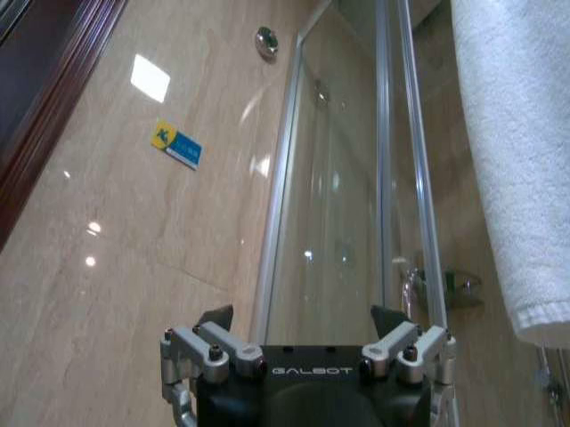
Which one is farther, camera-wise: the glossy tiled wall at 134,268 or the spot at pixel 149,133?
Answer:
spot at pixel 149,133
